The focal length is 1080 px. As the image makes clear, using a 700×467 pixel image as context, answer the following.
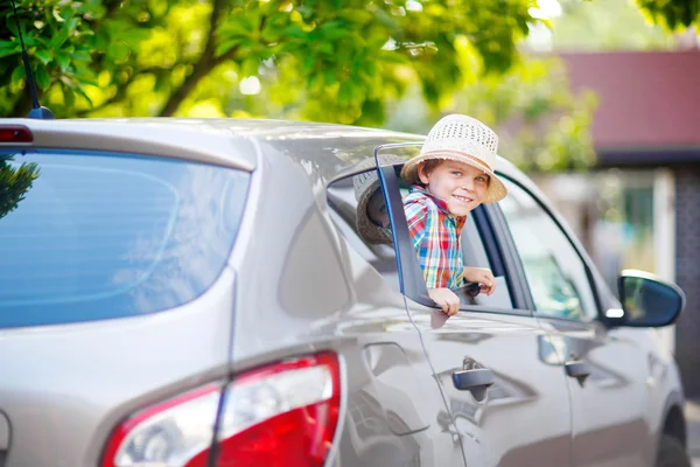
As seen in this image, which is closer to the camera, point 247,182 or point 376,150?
point 247,182

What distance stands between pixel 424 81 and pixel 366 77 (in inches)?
53.0

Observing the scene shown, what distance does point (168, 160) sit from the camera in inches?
90.9

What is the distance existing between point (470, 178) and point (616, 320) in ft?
4.01

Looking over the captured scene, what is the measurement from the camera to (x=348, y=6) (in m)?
5.17

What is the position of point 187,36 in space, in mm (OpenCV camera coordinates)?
(-1115, -1347, 7395)

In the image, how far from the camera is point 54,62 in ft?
14.3

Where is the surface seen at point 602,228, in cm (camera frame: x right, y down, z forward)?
(613, -13, 2617)

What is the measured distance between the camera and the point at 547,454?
322 cm

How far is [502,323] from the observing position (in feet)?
10.6

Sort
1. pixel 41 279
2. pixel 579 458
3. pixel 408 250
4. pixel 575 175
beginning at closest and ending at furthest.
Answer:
1. pixel 41 279
2. pixel 408 250
3. pixel 579 458
4. pixel 575 175

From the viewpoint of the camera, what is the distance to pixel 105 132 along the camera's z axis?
2359mm

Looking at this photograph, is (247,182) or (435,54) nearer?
(247,182)

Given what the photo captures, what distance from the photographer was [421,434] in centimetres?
245

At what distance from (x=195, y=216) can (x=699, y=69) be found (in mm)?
14808

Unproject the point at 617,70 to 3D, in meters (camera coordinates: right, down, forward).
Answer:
(3.93, -2.39, 15.82)

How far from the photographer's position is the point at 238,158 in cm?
229

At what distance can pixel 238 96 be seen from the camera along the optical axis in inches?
350

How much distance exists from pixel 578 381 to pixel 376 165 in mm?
1171

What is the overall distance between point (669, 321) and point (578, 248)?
0.44 metres

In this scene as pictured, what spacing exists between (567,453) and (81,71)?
8.06 ft

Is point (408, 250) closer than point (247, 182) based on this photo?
No

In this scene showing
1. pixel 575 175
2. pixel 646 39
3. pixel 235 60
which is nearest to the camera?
pixel 235 60
